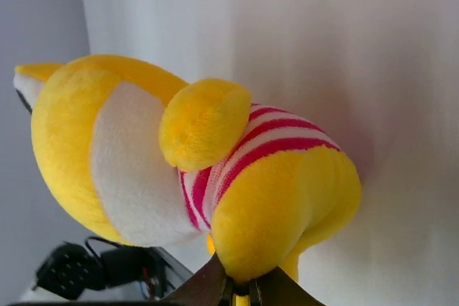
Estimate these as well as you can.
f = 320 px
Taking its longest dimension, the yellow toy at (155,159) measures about 136 mm.
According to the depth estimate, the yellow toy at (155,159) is 126 mm from the camera.
